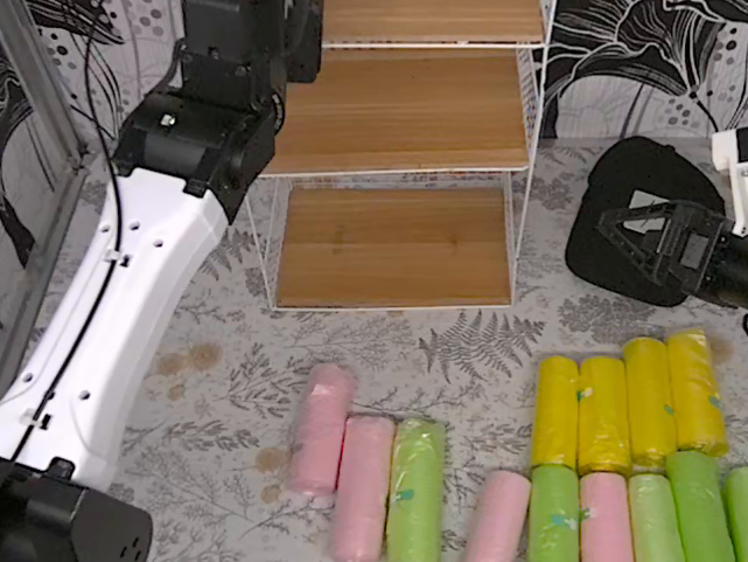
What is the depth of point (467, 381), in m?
0.99
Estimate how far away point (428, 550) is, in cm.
84.7
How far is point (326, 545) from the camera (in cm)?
87.0
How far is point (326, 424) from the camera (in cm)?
92.3
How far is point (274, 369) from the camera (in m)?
1.01
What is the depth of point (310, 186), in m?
1.17
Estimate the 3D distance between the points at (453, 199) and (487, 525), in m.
0.47
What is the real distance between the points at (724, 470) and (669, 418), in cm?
7.6
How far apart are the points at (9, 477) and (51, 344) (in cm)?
10.3
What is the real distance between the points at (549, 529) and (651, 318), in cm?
32.1
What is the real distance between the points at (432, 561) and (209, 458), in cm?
27.6
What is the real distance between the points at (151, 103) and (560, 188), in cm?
74.5
